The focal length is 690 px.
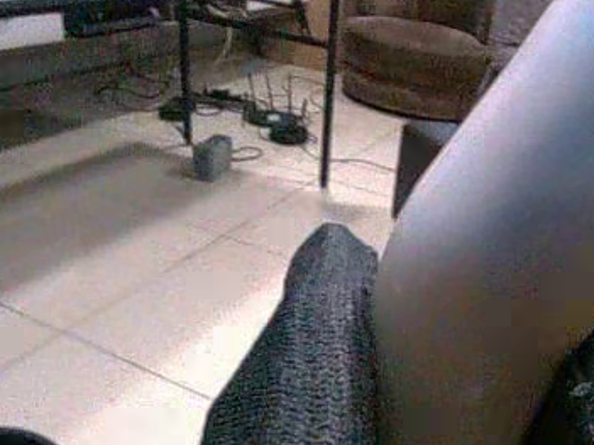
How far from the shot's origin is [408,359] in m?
0.07

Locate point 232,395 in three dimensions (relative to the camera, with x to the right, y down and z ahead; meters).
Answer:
(-0.006, 0.017, 0.071)

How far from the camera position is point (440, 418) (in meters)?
0.07

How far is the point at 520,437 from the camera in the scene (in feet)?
0.23

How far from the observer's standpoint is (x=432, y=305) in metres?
0.07

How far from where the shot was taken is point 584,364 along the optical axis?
0.06 meters

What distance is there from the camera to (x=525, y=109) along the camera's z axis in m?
0.06

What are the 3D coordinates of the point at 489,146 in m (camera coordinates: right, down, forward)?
(0.019, -0.007, 0.066)

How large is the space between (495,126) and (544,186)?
0.036ft

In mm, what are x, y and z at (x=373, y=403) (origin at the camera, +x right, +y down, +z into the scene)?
(7, 17, 66)

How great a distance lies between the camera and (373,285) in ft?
0.27

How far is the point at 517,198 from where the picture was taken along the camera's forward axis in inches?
2.39

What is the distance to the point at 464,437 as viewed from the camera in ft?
0.23
